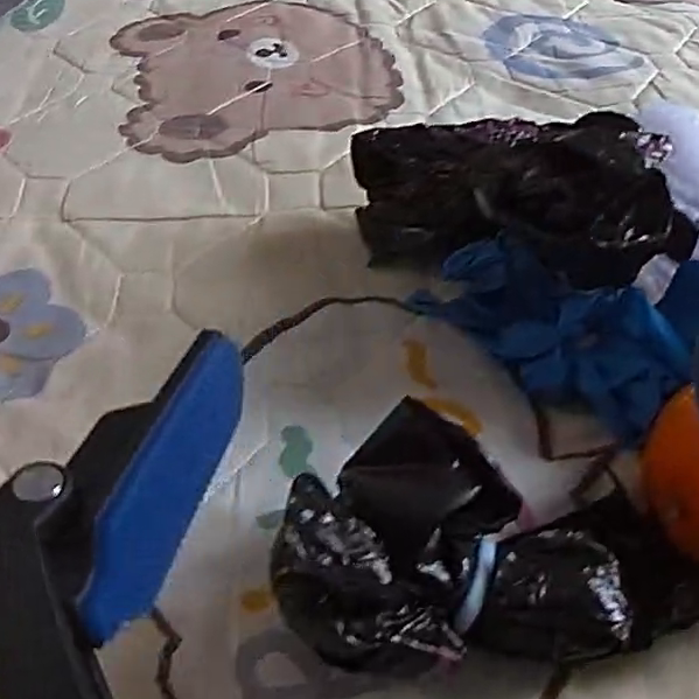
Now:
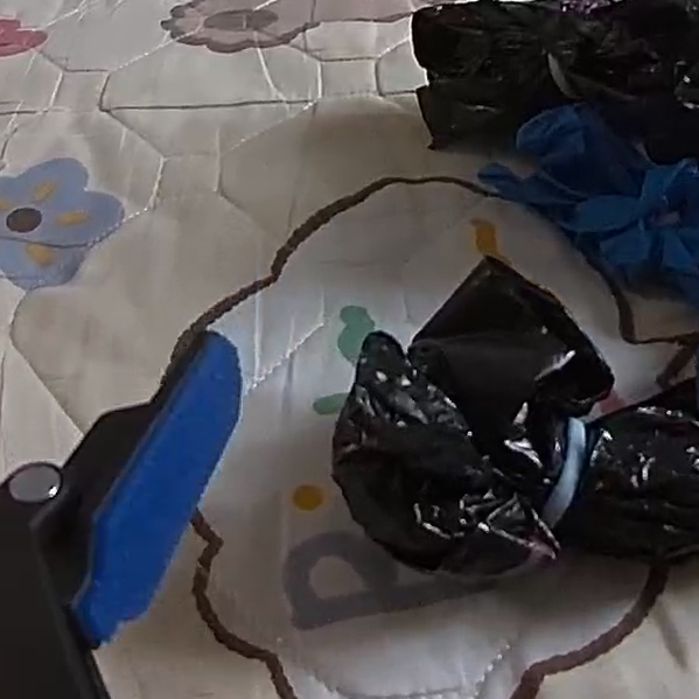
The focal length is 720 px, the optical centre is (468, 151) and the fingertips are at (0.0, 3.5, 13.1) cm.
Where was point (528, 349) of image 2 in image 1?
[438, 488]
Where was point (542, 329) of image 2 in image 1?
[454, 463]
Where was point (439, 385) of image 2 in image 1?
[360, 517]
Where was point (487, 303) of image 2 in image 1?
[405, 441]
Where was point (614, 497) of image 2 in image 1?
[515, 611]
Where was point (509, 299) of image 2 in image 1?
[424, 437]
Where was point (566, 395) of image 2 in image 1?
[474, 522]
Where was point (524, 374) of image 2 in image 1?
[434, 508]
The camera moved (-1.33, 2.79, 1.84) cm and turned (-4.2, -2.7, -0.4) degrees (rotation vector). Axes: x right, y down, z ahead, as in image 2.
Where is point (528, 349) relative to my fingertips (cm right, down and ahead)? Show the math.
In image 1: (438, 488)
Lens distortion: too large to triangulate
Depth ≈ 15.7 cm
Right of the camera ≈ 1.3 cm
Down from the camera ≈ 4.5 cm
Offset = (right, down, depth) - fingertips = (1.3, 4.5, 15.7) - (0.0, 3.5, 13.1) = (1.3, 1.0, 2.6) cm
Would closing now pinch that exact spot? no
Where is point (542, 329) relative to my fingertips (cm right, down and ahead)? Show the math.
In image 1: (454, 463)
Lens distortion: too large to triangulate
Depth ≈ 16.4 cm
Right of the camera = (x - centre x) × depth / focal length = (542 - 468) × 16.4 / 720 = 1.7 cm
Down from the camera = (y - centre y) × depth / focal length = (329 - 151) × 16.4 / 720 = 4.1 cm
Offset = (right, down, depth) - fingertips = (1.7, 4.1, 16.4) - (0.0, 3.5, 13.1) = (1.7, 0.6, 3.3) cm
Would closing now pinch that exact spot? no
